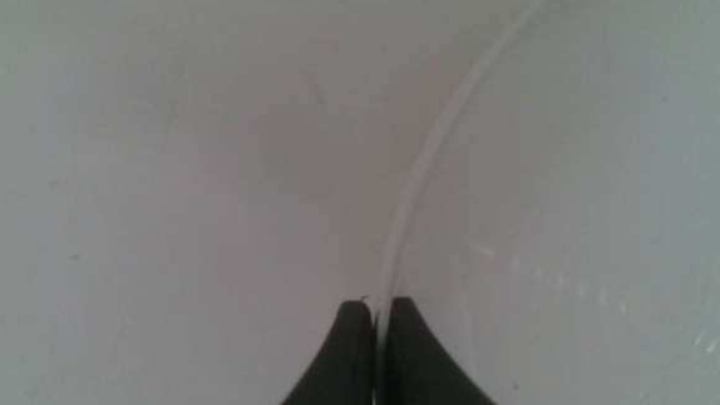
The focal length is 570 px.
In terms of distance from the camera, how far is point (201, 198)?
0.479ft

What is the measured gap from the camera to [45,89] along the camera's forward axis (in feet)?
0.439

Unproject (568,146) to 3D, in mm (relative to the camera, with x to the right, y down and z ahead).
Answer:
(49, -13, 135)

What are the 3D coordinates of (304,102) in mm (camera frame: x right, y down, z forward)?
(-15, -27, 150)

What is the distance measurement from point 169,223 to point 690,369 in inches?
5.52

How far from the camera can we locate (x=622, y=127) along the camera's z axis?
0.136 meters

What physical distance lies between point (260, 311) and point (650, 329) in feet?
0.331

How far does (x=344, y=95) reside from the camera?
0.500 feet

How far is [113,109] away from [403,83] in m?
0.074

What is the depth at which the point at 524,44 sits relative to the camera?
0.436 ft

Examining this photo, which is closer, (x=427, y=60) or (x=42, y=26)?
(x=42, y=26)

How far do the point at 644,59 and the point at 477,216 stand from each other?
0.054 meters

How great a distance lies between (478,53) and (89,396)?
137 millimetres

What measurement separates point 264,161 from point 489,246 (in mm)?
62

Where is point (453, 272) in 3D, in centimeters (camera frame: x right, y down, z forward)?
(2.2, 1.7, 13.7)

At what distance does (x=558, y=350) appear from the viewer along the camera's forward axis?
0.143 meters

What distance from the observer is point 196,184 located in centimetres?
14.5

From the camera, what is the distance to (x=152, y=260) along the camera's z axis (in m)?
0.145

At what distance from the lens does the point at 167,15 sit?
139 mm
